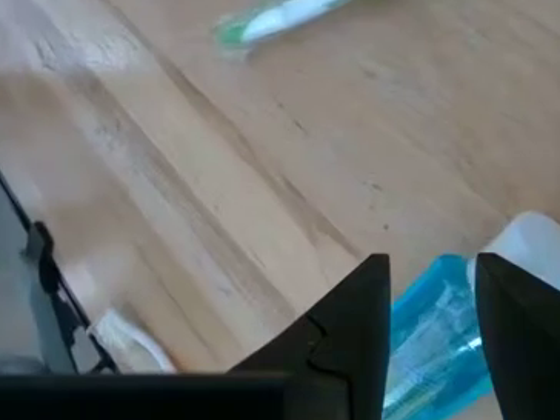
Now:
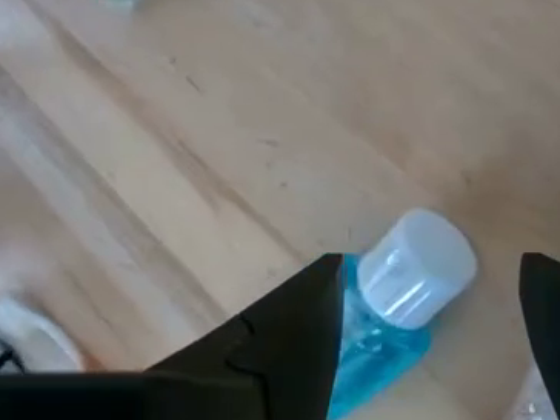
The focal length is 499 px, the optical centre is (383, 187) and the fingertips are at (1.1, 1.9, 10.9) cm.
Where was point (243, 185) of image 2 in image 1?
[342, 222]
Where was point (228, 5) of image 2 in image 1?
[341, 57]
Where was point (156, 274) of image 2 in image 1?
[252, 300]
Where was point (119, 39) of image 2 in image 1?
[231, 83]
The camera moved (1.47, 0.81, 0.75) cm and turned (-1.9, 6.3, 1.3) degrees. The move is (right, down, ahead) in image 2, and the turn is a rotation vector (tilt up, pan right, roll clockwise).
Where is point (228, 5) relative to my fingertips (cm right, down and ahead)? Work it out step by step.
Match in image 1: (341, 57)
Lens distortion: small
Without the rotation = (341, 57) rotated by (1.9, -6.3, -1.3) degrees = (281, 39)
Disparity in x = 281 - 228 = 53 px
Pixels from centre = 281 - 383 = -102 px
Depth = (focal length · move right - pixels from centre · move ahead) / disparity = (499 · 1.47 - (-102) · 0.75) / 53 = (733.53 - (-76.5)) / 53 = 810.03 / 53 = 15.3 cm
Right of the camera = (x - centre x) · depth / focal length = (228 - 383) · 15.3 / 499 = -4.8 cm
Down from the camera = (y - centre y) · depth / focal length = (5 - 187) · 15.3 / 499 = -5.6 cm
From the fingertips = (right, down, depth) - fingertips = (-4.8, -5.6, 15.3) - (1.1, 1.9, 10.9) = (-5.9, -7.5, 4.4) cm
Would the fingertips close on that exact spot? no
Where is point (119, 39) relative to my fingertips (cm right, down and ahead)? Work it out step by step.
Match in image 1: (231, 83)
Lens distortion: small
Without the rotation = (231, 83) rotated by (1.9, -6.3, -1.3) degrees = (165, 65)
Disparity in x = 165 - 119 = 46 px
Pixels from centre = 165 - 383 = -218 px
Depth = (focal length · move right - pixels from centre · move ahead) / disparity = (499 · 1.47 - (-218) · 0.75) / 46 = (733.53 - (-163.5)) / 46 = 897.03 / 46 = 19.5 cm
Right of the camera = (x - centre x) · depth / focal length = (119 - 383) · 19.5 / 499 = -10.3 cm
Down from the camera = (y - centre y) · depth / focal length = (39 - 187) · 19.5 / 499 = -5.8 cm
From the fingertips = (right, down, depth) - fingertips = (-10.3, -5.8, 19.5) - (1.1, 1.9, 10.9) = (-11.4, -7.7, 8.6) cm
Would the fingertips close on that exact spot? no
